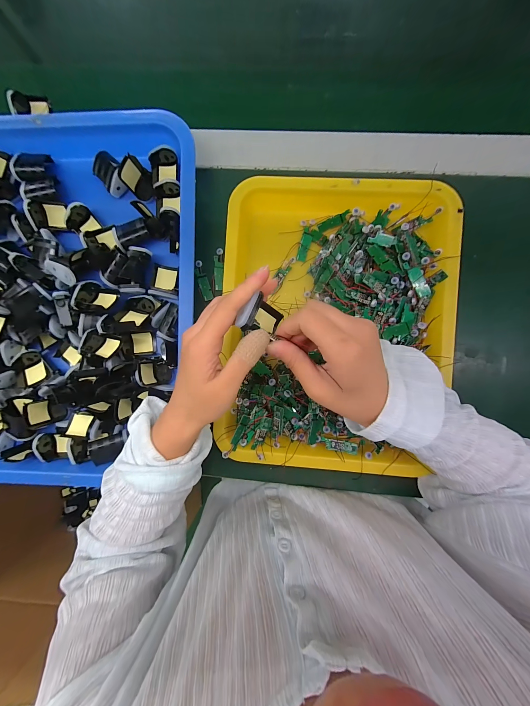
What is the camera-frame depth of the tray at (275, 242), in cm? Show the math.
Edges: (337, 177), (337, 471)
Actual size across the line of sight ≈ 34.6 cm
Size in the image = 471 - 177 = 294 px
Focal length ≈ 250 px
Depth = focal length × actual size / size in the image = 250 × 34.6 / 294 = 29.4 cm
